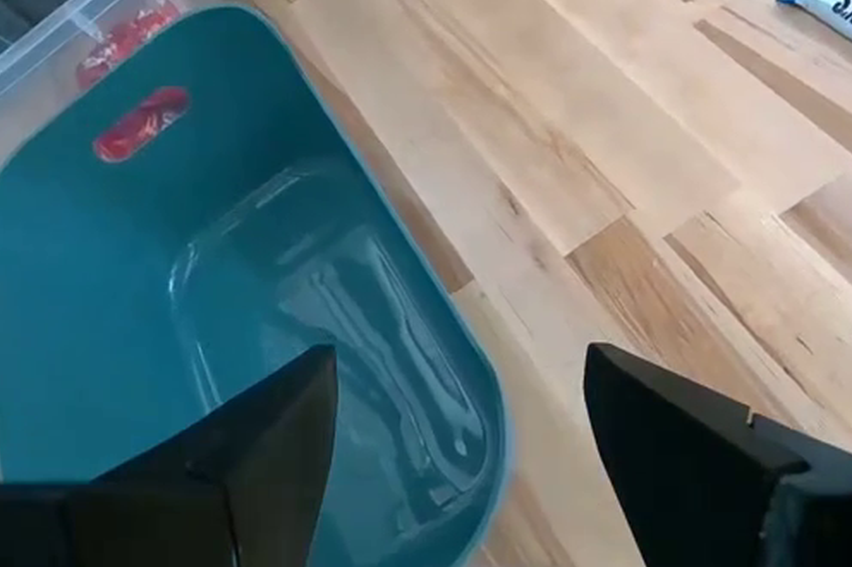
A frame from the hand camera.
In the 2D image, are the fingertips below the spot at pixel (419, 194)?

yes

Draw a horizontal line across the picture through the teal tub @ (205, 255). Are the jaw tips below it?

yes

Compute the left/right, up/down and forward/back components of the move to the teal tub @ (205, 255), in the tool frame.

left: 151 millimetres; down: 64 millimetres; forward: 255 millimetres

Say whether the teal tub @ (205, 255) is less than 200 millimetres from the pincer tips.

no

